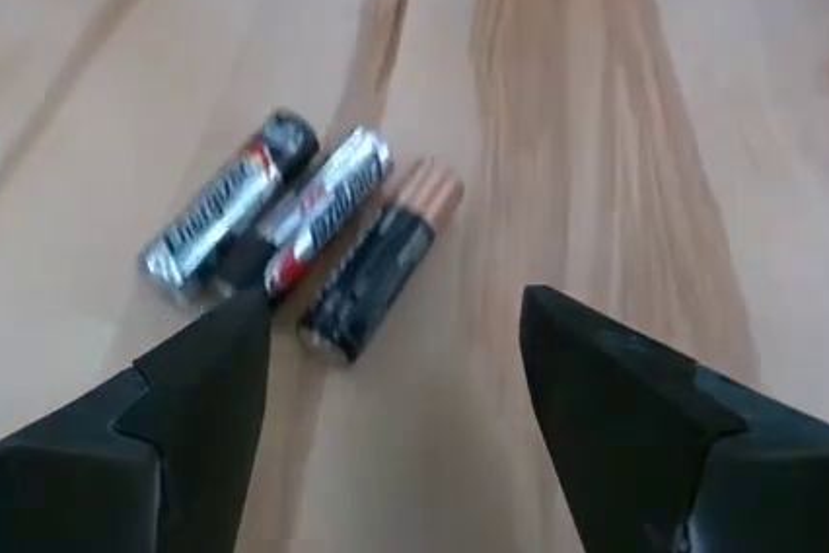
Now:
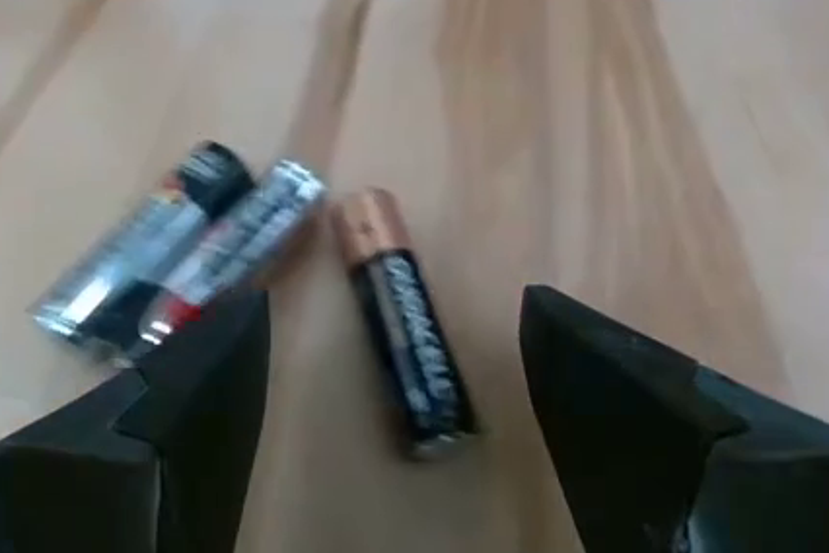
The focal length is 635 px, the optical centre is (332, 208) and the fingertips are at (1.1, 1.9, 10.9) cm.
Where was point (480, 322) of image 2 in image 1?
[503, 292]
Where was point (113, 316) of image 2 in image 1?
[212, 262]
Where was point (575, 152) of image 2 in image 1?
[588, 144]
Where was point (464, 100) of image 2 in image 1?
[493, 91]
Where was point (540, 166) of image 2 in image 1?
[557, 155]
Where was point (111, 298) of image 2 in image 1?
[212, 248]
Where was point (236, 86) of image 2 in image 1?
[289, 63]
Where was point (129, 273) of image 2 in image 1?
[225, 227]
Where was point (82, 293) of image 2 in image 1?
[183, 240]
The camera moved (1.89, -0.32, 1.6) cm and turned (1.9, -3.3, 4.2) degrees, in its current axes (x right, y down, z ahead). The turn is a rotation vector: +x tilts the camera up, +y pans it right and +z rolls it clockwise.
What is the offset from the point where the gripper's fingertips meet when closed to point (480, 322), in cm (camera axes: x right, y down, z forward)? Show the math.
Same point in image 1: (503, 292)
Lens distortion: small
Without the rotation = (503, 292) rotated by (-1.9, 3.3, -4.2) degrees = (550, 301)
Disparity in x = 550 - 480 = 70 px
Pixels from centre = 550 - 332 = 218 px
Depth = (focal length * move right - pixels from centre * move ahead) / disparity = (635 * 1.89 - 218 * 1.6) / 70 = (1200.15 - 348.8) / 70 = 851.35 / 70 = 12.2 cm
Right of the camera = (x - centre x) * depth / focal length = (480 - 332) * 12.2 / 635 = 2.8 cm
Down from the camera = (y - centre y) * depth / focal length = (322 - 208) * 12.2 / 635 = 2.2 cm
From the fingertips = (right, down, depth) - fingertips = (2.8, 2.2, 12.2) - (1.1, 1.9, 10.9) = (1.7, 0.3, 1.3) cm
Is that point where the fingertips would close? maybe
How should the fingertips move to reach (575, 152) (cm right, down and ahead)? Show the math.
Same point in image 1: (588, 144)
Lens distortion: small
Without the rotation = (588, 144) rotated by (-1.9, 3.3, -4.2) degrees = (626, 144)
Disparity in x = 626 - 575 = 51 px
Pixels from centre = 626 - 332 = 294 px
Depth = (focal length * move right - pixels from centre * move ahead) / disparity = (635 * 1.89 - 294 * 1.6) / 51 = (1200.15 - 470.4) / 51 = 729.75 / 51 = 14.3 cm
Right of the camera = (x - centre x) * depth / focal length = (575 - 332) * 14.3 / 635 = 5.5 cm
Down from the camera = (y - centre y) * depth / focal length = (152 - 208) * 14.3 / 635 = -1.3 cm
From the fingertips = (right, down, depth) - fingertips = (5.5, -1.3, 14.3) - (1.1, 1.9, 10.9) = (4.4, -3.2, 3.4) cm
Is that point where the fingertips would close? no
